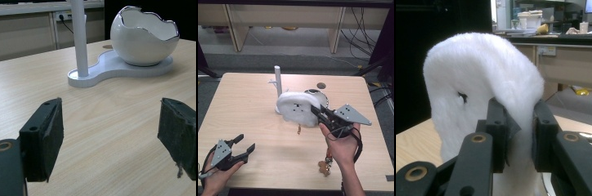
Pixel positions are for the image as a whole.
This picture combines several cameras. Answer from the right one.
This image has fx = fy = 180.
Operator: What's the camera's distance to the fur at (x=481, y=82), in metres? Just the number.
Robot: 0.100
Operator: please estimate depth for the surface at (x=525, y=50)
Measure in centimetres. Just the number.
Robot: 169.6
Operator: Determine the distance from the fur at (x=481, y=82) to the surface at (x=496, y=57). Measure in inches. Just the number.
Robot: 0.6
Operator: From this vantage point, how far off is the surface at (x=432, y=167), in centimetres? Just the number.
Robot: 5.9
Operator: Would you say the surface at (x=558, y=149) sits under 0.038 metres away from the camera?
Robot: No.
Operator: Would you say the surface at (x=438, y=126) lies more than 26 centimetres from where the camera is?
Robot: No.
